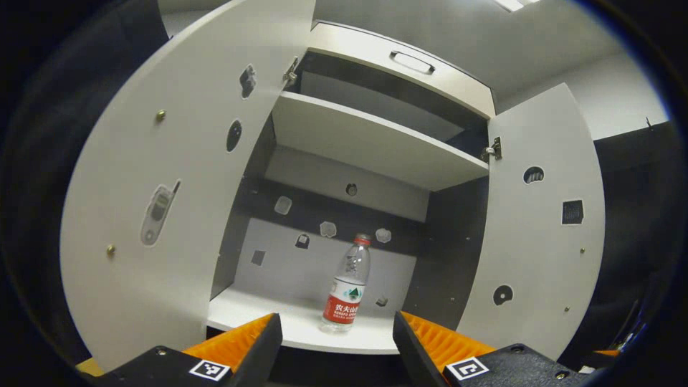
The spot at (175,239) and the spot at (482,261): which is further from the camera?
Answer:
The spot at (482,261), by depth.
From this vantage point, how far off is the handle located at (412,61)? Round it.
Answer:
I'd say 40 centimeters.
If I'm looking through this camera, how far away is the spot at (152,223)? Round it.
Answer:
About 12 centimeters from the camera.
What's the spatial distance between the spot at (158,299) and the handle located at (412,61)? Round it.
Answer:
About 59 centimeters, straight-line.
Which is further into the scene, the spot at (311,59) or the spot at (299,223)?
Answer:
It would be the spot at (299,223).
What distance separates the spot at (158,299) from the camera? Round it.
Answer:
Estimated at 13 centimeters.
